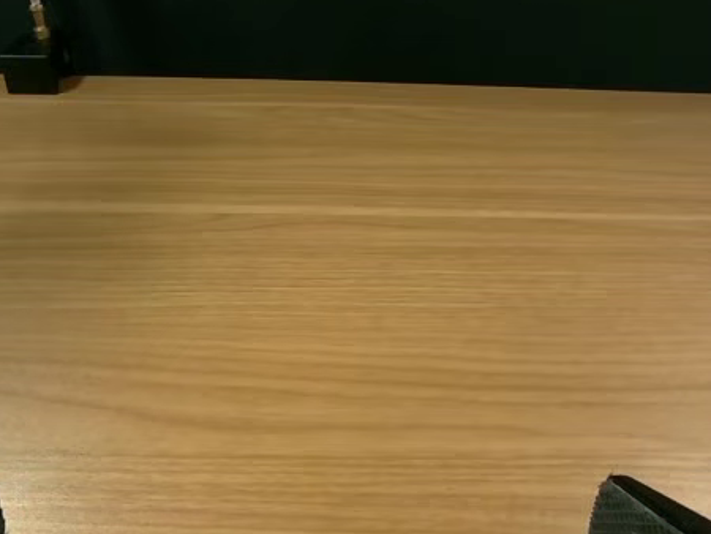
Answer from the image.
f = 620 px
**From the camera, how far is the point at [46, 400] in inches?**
10.5

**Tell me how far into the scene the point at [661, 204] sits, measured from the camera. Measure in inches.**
18.0

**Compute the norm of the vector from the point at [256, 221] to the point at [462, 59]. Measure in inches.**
15.5

